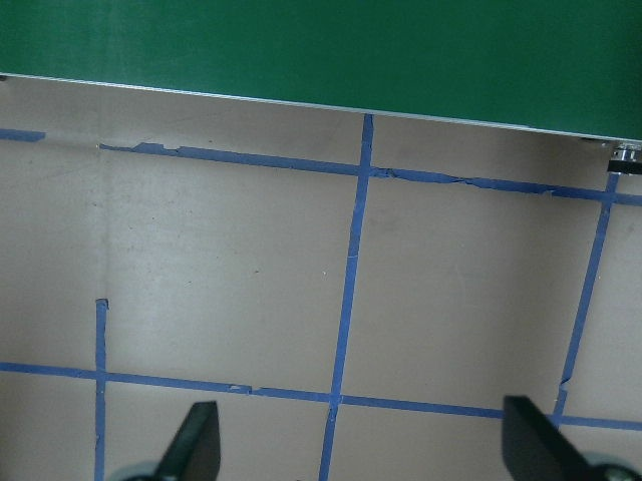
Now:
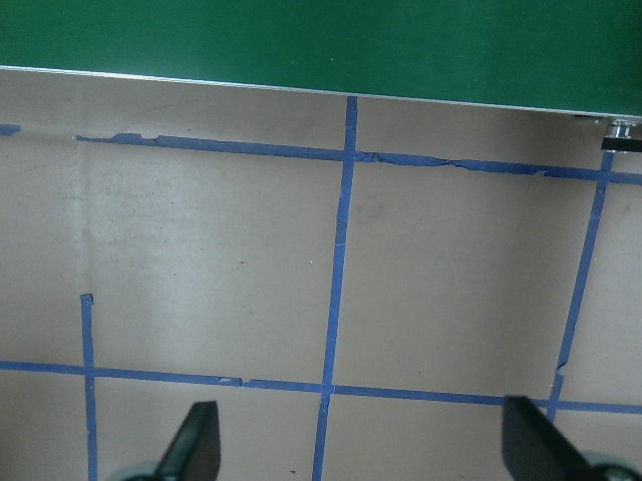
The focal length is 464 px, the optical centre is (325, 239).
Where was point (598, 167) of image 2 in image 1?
[603, 188]
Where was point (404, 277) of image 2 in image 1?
[414, 289]
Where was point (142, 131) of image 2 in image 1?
[165, 142]
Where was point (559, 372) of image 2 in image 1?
[563, 387]
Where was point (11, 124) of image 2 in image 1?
[36, 131]
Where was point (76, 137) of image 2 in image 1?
[100, 146]
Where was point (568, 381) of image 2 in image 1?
[572, 396]
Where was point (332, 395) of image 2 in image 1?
[340, 405]
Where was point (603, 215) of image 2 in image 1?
[608, 235]
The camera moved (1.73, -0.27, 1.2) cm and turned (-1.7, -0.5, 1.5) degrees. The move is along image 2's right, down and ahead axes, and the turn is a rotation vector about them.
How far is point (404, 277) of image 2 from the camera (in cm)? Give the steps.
Same point in image 1: (414, 289)
Lens distortion: small
With the camera's turn undone = (414, 289) rotated by (1.7, 0.5, -1.5) degrees = (419, 273)
Parallax in x = 419 − 404 = 15 px
Pixels from centre = 419 − 325 = 94 px
Depth = (focal length × move right − pixels from centre × move ahead) / parallax = (464 × 1.73 − 94 × 1.2) / 15 = (802.72 − 112.8) / 15 = 689.92 / 15 = 46.0 cm
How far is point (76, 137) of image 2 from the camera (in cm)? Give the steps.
Same point in image 1: (100, 146)
Lens distortion: small
With the camera's turn undone = (100, 146) rotated by (1.7, 0.5, -1.5) degrees = (101, 138)
Parallax in x = 101 − 76 = 25 px
Pixels from centre = 101 − 325 = -224 px
Depth = (focal length × move right − pixels from centre × move ahead) / parallax = (464 × 1.73 − (-224) × 1.2) / 25 = (802.72 − (-268.8)) / 25 = 1071.52 / 25 = 42.9 cm
